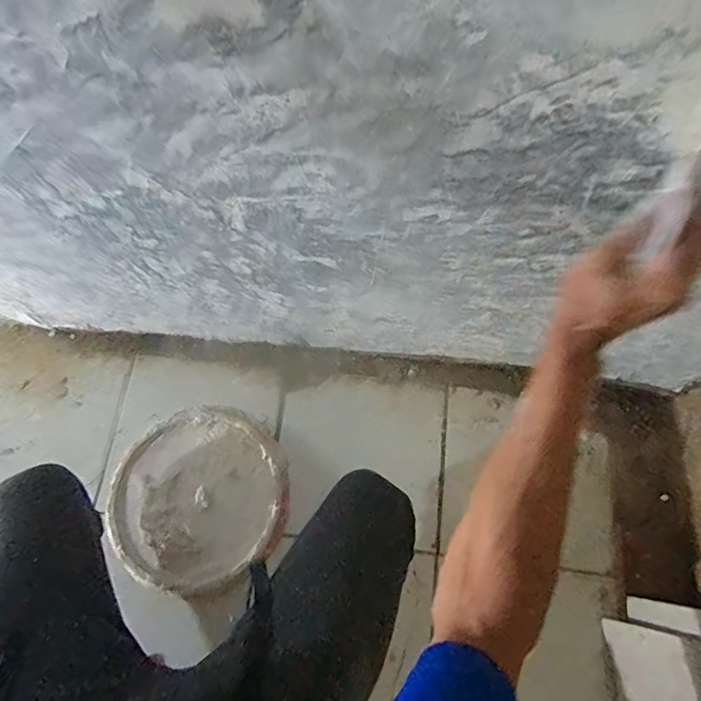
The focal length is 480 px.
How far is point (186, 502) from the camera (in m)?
0.829
